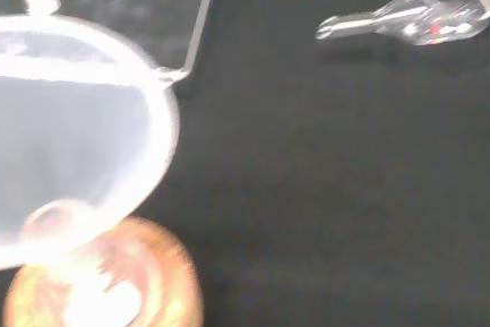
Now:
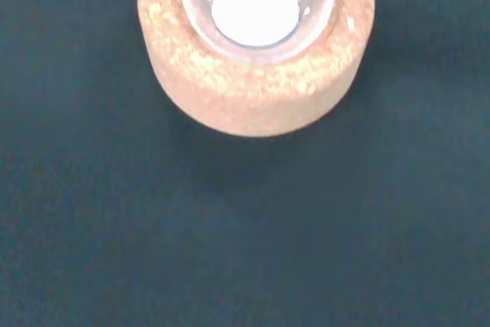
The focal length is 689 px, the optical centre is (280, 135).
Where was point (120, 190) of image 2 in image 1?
out of view
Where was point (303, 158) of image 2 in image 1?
out of view
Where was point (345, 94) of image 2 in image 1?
out of view
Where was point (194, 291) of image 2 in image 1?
out of view
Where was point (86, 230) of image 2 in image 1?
out of view
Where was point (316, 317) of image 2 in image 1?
out of view
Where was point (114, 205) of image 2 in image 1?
out of view
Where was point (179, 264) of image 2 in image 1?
out of view
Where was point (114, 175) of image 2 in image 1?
out of view
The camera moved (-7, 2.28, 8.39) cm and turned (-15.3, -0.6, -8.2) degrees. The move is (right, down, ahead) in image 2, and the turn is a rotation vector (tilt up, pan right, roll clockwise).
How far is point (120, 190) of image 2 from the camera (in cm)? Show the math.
Same point in image 1: out of view, so can't triangulate
Depth: about 23.2 cm
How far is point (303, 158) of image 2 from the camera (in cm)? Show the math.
Same point in image 1: out of view, so can't triangulate
Depth: about 24.0 cm
